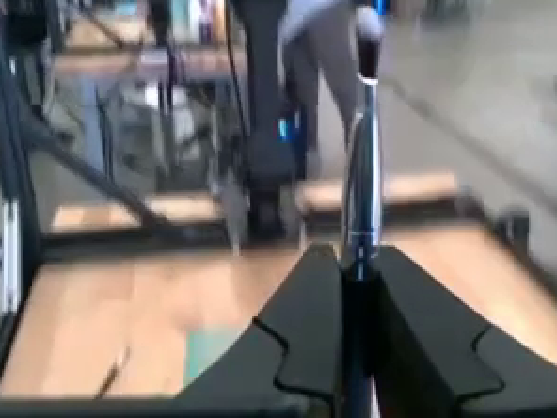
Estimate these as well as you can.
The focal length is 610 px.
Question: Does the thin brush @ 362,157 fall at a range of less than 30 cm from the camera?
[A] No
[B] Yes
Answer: [B] Yes

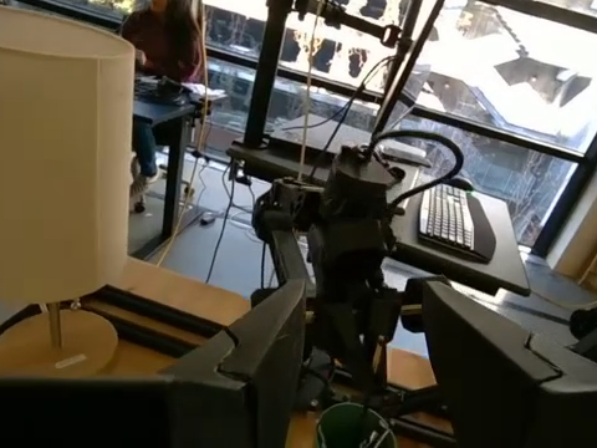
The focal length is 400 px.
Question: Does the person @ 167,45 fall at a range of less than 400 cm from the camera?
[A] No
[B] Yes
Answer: [B] Yes

